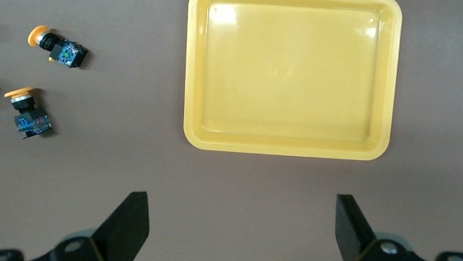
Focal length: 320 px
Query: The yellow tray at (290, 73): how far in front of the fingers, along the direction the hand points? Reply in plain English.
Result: Along the tool axis, the yellow tray at (290, 73) sits beyond the tool tip by 37.6 centimeters.
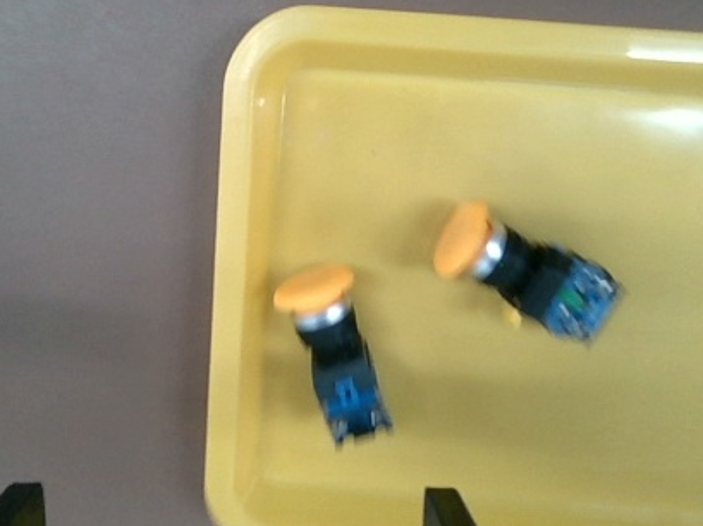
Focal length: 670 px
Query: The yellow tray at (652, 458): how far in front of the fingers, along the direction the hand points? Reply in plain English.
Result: Along the tool axis, the yellow tray at (652, 458) sits beyond the tool tip by 17.4 centimeters.
